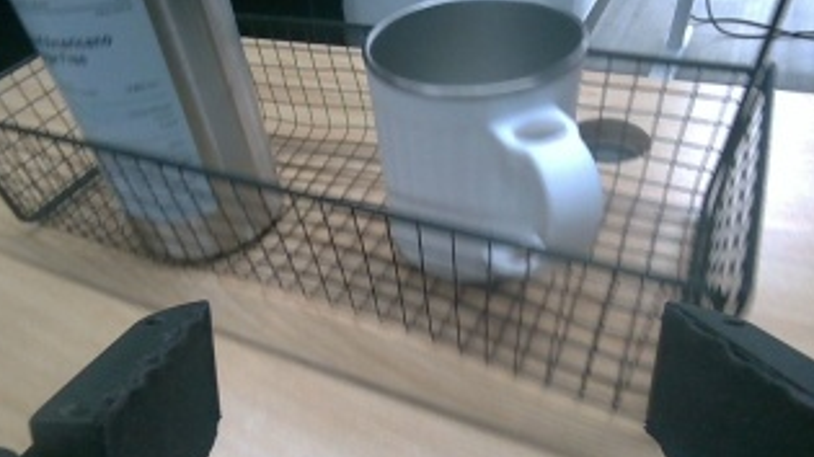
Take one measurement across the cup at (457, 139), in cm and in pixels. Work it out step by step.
Physical size ≈ 7.7 cm
Edges: (380, 148), (578, 126)
Apparent size = sqrt((578 - 380)^2 + (148 - 126)^2) = 199 px
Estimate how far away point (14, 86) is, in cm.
51.0
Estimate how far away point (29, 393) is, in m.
0.26
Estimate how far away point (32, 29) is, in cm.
22.5
